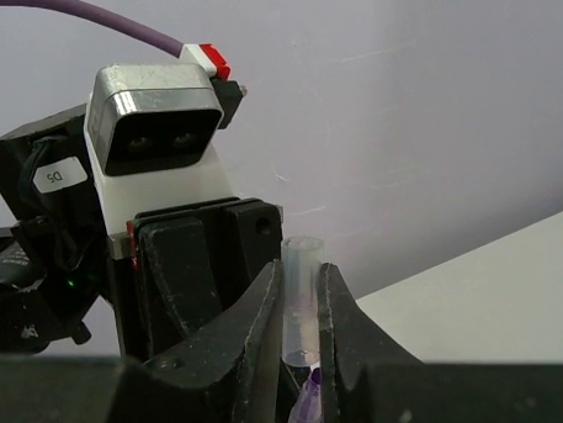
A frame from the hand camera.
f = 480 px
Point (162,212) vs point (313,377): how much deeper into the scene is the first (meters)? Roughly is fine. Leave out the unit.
0.05
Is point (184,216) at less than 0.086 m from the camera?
No
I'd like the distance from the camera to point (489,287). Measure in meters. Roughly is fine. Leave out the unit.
0.63
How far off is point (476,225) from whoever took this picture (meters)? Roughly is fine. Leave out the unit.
0.75
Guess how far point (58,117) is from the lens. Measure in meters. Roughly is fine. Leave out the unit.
0.26
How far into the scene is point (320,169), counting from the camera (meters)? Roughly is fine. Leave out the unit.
0.68
